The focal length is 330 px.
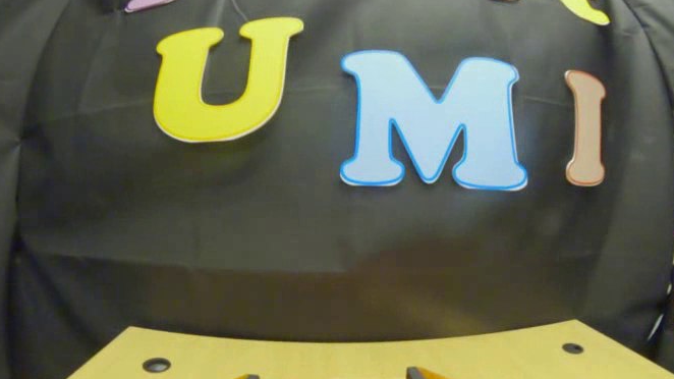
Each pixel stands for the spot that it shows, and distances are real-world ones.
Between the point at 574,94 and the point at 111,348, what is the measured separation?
1.295 m

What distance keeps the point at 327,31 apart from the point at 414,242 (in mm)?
568

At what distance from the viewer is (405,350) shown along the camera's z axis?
56.9cm

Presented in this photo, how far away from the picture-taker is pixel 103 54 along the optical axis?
0.675 meters

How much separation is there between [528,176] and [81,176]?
106.8 centimetres

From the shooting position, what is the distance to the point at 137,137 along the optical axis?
65.2 cm

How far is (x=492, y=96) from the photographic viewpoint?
0.637m

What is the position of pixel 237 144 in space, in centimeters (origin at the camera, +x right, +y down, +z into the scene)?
(-20.5, -11.2, 65.4)

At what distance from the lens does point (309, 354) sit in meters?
0.562

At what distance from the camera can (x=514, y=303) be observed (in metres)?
0.640

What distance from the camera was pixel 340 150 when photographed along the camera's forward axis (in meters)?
0.657

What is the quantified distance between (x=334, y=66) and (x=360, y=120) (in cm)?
16.0

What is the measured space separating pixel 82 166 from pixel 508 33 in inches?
44.46

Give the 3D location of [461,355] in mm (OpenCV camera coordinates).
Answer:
(254, 364, 536)

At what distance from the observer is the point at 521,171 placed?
0.635m

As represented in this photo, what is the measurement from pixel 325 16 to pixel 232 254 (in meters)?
0.649

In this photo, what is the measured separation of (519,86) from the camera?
2.120 feet

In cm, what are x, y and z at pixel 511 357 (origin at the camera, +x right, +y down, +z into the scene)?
(35.8, 36.5, 50.3)
